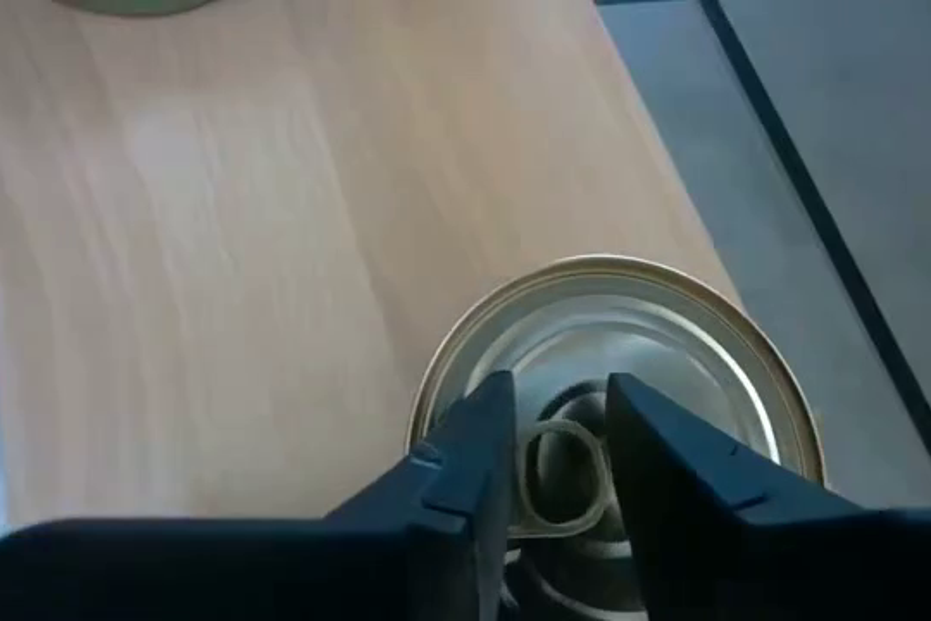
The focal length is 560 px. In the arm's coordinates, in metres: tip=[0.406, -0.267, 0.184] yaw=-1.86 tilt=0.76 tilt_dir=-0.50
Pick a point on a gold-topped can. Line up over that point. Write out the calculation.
Gold-topped can: at (693, 354)
Where the gripper would land: (538, 431)
Error right in the image ≈ 0.024 m
Error up in the image ≈ 0.010 m
Image right, in the arm's axes = (cos(yaw), sin(yaw)) = (cos(-1.86), sin(-1.86)) = (-0.285, -0.958)
Image up, in the arm's axes = (-sin(yaw), cos(yaw)) = (0.958, -0.285)
Move = error right × image right + error up × image up = 0.024 × (-0.285, -0.958) + 0.010 × (0.958, -0.285) = (0.003, -0.026) m
Goal = tip + move = (0.406, -0.267) + (0.003, -0.026) = (0.409, -0.293) m
Distance to move = √(0.003² + (-0.026)²) = 0.026 m
Already lined up (within 0.02 m)? 0.026 ≥ 0.02, so no
